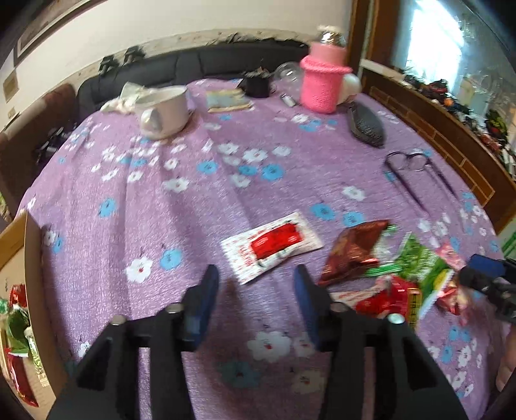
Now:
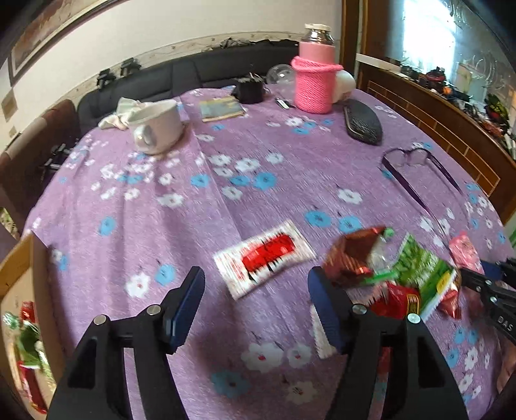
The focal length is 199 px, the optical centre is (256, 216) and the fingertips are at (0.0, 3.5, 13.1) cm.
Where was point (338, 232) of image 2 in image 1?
[342, 226]
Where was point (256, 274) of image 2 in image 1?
[265, 261]
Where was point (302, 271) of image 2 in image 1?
[310, 260]
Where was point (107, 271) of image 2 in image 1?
[106, 254]
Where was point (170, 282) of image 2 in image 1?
[176, 267]
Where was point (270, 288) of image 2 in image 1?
[278, 275]
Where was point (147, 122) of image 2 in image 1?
[156, 105]
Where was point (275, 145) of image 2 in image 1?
[282, 139]
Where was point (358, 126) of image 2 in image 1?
[362, 128]
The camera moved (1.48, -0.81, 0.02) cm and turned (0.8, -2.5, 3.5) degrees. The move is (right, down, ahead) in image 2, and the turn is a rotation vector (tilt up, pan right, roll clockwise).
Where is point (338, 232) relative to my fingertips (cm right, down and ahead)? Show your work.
Match in image 1: (342, 226)
Lens distortion: too large to triangulate
Depth ≈ 17.0 cm
Right of the camera ≈ 7.4 cm
Down from the camera ≈ 1.4 cm
Offset = (right, down, depth) - fingertips = (7.4, 1.4, 17.0) - (0.0, 3.5, 13.1) = (7.4, -2.1, 3.9) cm
Between the fingers? no
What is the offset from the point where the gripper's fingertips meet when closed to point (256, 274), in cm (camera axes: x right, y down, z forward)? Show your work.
Match in image 1: (265, 261)
Lens distortion: small
Corrected for the turn = (265, 261) rotated by (-0.8, 2.5, -3.5) degrees = (277, 263)
Shift in x = 277 - 256 = 21 px
Pixels from centre = 277 - 256 = 21 px
Depth = (focal length * move right - pixels from centre * move ahead) / shift = (199 * 1.48 - 21 * 0.02) / 21 = (294.52 - 0.42) / 21 = 294.1 / 21 = 14.0 cm
Right of the camera = (x - centre x) * depth / focal length = (256 - 256) * 14.0 / 199 = 0.0 cm
Down from the camera = (y - centre y) * depth / focal length = (274 - 216) * 14.0 / 199 = 4.1 cm
Offset = (right, down, depth) - fingertips = (0.0, 4.1, 14.0) - (0.0, 3.5, 13.1) = (0.0, 0.6, 0.9) cm
Between the fingers? maybe
